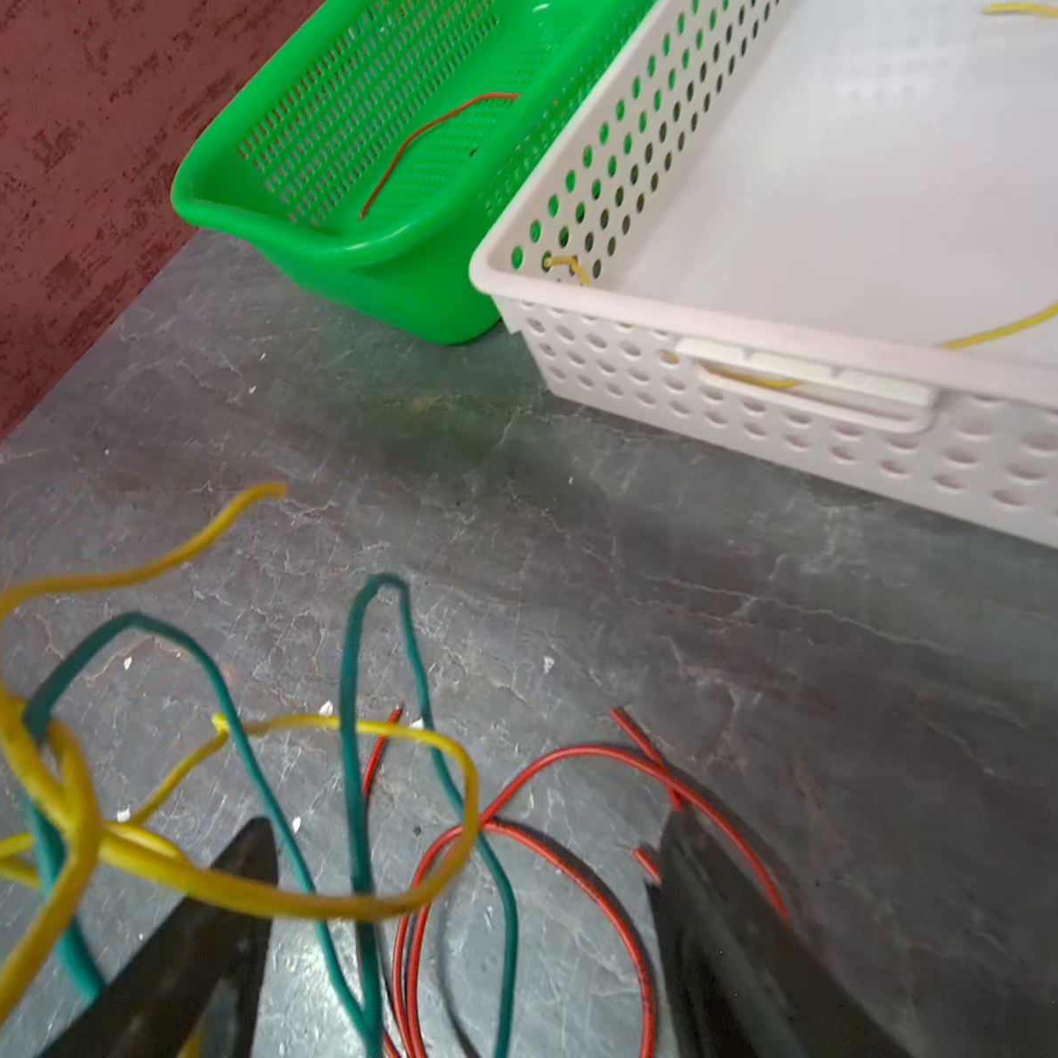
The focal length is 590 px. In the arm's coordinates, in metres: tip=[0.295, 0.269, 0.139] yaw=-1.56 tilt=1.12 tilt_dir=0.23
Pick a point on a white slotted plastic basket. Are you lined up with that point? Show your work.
White slotted plastic basket: pixel (824, 185)
Where the gripper would land if it went straight down: (620, 913)
Error right in the image ≈ 0.142 m
Error up in the image ≈ 0.274 m
Image right, in the arm's axes = (cos(yaw), sin(yaw)) = (cos(-1.56), sin(-1.56)) = (0.011, -1.000)
Image up, in the arm's axes = (-sin(yaw), cos(yaw)) = (1.000, 0.011)
Move = error right × image right + error up × image up = 0.142 × (0.011, -1.000) + 0.274 × (1.000, 0.011) = (0.276, -0.139) m
Target = tip + move = (0.295, 0.269) + (0.276, -0.139) = (0.571, 0.130) m
Length of the move = √(0.276² + (-0.139)²) = 0.309 m
Lined up (within 0.02 m)? 0.309 ≥ 0.02, so no
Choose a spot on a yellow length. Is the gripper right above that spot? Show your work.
Yellow length: pixel (1054, 310)
Where the gripper would land if it went straight down: (620, 913)
Error right in the image ≈ 0.185 m
Error up in the image ≈ 0.170 m
Image right, in the arm's axes = (cos(yaw), sin(yaw)) = (cos(-1.56), sin(-1.56)) = (0.011, -1.000)
Image up, in the arm's axes = (-sin(yaw), cos(yaw)) = (1.000, 0.011)
Move = error right × image right + error up × image up = 0.185 × (0.011, -1.000) + 0.170 × (1.000, 0.011) = (0.172, -0.183) m
Target = tip + move = (0.295, 0.269) + (0.172, -0.183) = (0.467, 0.086) m
Length of the move = √(0.172² + (-0.183)²) = 0.251 m
Lined up (within 0.02 m)? 0.251 ≥ 0.02, so no
